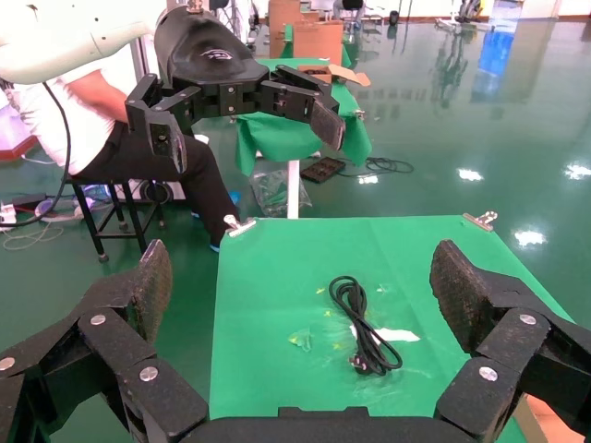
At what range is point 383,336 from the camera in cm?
67.4

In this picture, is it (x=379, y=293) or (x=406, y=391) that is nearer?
(x=406, y=391)

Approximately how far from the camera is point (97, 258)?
2168 mm

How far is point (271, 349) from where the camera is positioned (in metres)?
0.648

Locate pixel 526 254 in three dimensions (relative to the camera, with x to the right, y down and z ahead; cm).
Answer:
(130.7, 18.6, 233.9)

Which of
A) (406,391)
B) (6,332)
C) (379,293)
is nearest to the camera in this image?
(406,391)

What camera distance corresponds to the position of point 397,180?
10.293 feet

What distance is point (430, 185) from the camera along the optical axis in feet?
10.031

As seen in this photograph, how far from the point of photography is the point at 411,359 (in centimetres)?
63.8

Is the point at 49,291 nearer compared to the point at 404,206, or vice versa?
the point at 49,291

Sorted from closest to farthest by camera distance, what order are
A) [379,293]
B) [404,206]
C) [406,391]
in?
[406,391] < [379,293] < [404,206]

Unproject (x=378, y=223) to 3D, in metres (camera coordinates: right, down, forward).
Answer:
(0.194, 0.006, 0.963)

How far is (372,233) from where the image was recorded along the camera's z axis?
0.933m

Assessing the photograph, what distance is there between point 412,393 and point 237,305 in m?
0.322

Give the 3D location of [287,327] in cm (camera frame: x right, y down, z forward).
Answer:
(-1.4, 18.1, 68.8)

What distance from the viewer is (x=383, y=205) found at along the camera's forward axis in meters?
2.842

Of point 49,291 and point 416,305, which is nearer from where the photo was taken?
point 416,305

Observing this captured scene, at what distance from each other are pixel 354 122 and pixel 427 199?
3.720ft

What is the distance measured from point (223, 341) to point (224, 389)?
0.092 meters

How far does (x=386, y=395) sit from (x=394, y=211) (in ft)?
7.500

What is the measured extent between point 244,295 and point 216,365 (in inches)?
6.21

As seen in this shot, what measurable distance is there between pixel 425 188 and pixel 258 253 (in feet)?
7.941

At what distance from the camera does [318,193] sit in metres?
2.952
